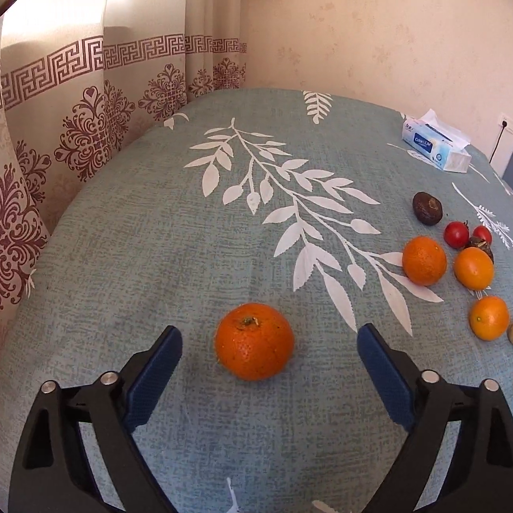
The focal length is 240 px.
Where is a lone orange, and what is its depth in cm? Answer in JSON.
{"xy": [253, 341], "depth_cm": 10.1}
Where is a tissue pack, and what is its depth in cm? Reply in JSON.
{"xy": [436, 148], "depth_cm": 31.1}
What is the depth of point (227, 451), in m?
0.090
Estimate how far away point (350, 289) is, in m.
0.161
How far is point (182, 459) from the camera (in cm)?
8.3
